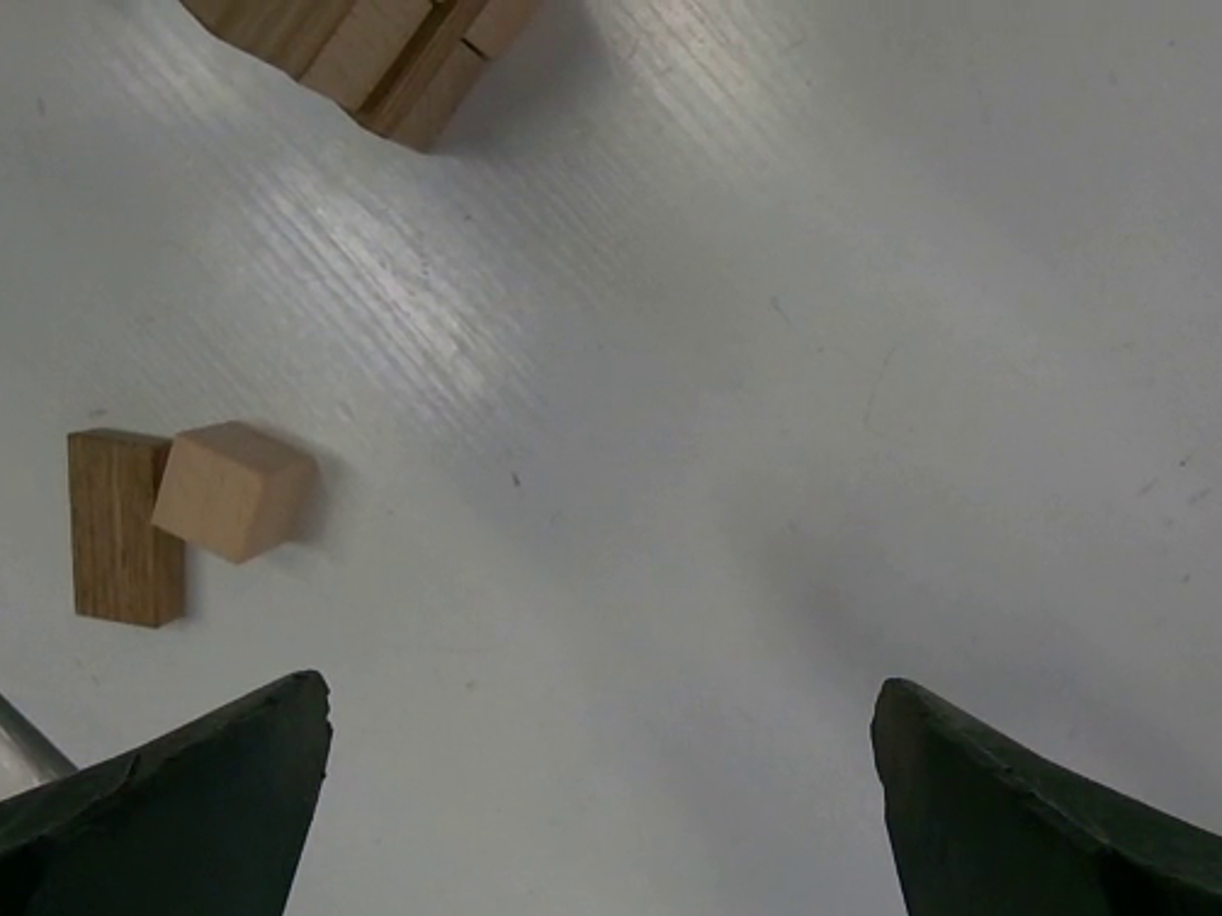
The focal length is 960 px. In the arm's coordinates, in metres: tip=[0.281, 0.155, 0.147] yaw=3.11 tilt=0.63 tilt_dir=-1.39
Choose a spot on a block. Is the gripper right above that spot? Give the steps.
Block: pixel (129, 564)
Spot straight below the gripper: (690, 521)
Offset right in the picture ≈ -0.176 m
Offset up in the picture ≈ -0.017 m
Picture right, in the arm's axes = (cos(yaw), sin(yaw)) = (cos(3.11), sin(3.11)) = (-1.000, 0.032)
Picture up, in the arm's axes = (-sin(yaw), cos(yaw)) = (-0.032, -1.000)
Move = offset right × picture right + offset up × picture up = -0.176 × (-1.000, 0.032) + (-0.017) × (-0.032, -1.000) = (0.177, 0.011) m
New position = tip + move = (0.281, 0.155) + (0.177, 0.011) = (0.458, 0.166) m
Length of the move = √(0.177² + 0.011²) = 0.177 m
Lined up (within 0.02 m)? 0.177 ≥ 0.02, so no
